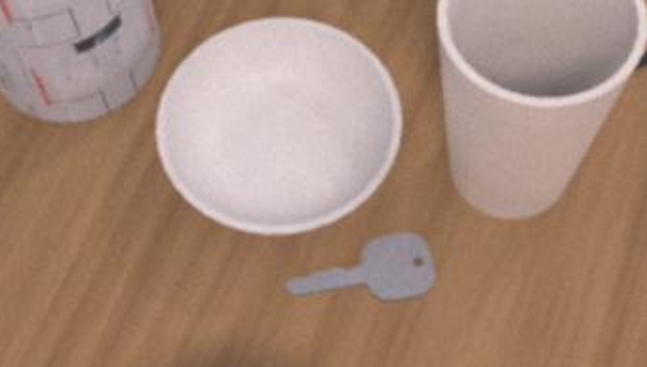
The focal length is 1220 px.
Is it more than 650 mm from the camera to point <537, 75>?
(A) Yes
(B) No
(B)

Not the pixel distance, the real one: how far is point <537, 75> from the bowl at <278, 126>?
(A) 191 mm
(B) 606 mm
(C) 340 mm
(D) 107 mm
(D)

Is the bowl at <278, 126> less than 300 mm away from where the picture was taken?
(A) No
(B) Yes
(A)

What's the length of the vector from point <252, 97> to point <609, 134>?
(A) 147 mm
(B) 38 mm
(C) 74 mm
(A)

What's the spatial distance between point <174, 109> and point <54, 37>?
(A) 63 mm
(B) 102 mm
(A)

